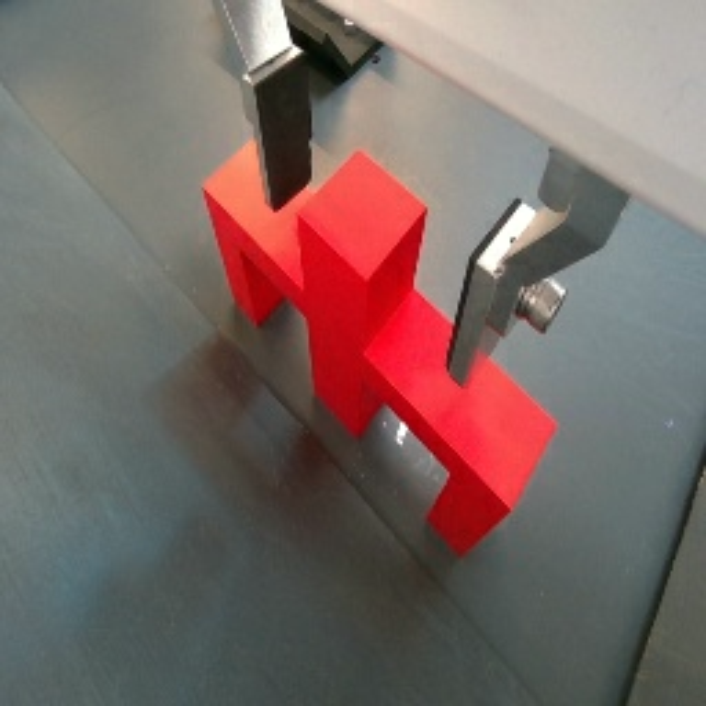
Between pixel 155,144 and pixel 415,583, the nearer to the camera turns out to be pixel 415,583.
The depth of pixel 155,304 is 213 millimetres.
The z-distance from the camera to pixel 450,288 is 250 millimetres.
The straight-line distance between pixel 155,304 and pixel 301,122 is 103 millimetres.
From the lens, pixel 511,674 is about 164 millimetres away.
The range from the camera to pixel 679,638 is 170 millimetres.
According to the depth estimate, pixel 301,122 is 164 millimetres from the camera.
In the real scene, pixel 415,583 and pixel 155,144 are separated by 266 millimetres, point to point.
